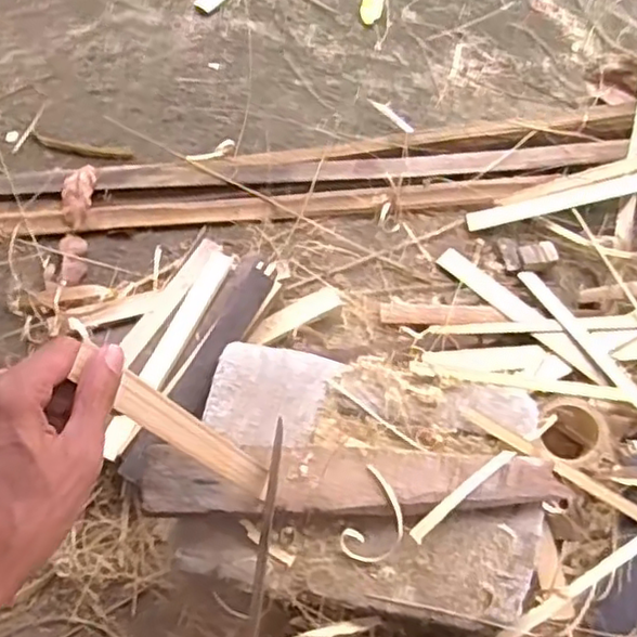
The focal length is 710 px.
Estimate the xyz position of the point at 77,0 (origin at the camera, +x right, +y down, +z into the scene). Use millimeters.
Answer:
(-317, -419, 921)

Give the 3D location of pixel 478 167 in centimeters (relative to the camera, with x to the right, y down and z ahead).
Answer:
(18.0, -17.0, 80.5)

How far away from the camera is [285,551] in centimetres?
55.1

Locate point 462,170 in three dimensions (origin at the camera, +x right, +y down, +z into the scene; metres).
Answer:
(0.161, -0.166, 0.803)

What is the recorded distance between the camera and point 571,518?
653 millimetres

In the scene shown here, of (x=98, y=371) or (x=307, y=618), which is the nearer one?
(x=98, y=371)

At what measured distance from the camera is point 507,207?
78.4 centimetres

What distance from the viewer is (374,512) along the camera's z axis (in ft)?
1.789

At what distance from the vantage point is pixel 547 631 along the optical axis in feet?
1.977

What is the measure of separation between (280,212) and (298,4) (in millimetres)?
319

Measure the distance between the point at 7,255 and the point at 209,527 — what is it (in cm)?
39.1

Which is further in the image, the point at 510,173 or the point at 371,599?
the point at 510,173

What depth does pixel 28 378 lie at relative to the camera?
331 mm

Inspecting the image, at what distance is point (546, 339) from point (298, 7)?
53.4cm

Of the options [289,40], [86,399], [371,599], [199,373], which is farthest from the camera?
[289,40]

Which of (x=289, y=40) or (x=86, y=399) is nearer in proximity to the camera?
(x=86, y=399)

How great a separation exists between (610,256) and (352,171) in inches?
11.38

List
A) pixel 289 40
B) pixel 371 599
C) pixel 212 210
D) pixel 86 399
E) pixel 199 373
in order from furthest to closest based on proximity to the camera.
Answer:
pixel 289 40 → pixel 212 210 → pixel 199 373 → pixel 371 599 → pixel 86 399

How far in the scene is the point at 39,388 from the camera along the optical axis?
335mm

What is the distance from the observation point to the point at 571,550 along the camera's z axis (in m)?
0.641

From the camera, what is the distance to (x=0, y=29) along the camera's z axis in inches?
35.03

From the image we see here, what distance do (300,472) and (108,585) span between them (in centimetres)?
21.7

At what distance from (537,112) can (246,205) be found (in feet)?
1.221
